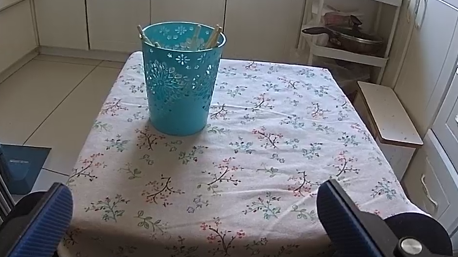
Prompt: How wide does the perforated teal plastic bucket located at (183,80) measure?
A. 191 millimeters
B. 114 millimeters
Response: B

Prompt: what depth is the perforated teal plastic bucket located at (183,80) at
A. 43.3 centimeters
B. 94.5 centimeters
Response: A

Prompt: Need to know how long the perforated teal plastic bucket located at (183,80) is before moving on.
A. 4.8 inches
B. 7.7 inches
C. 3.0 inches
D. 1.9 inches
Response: B

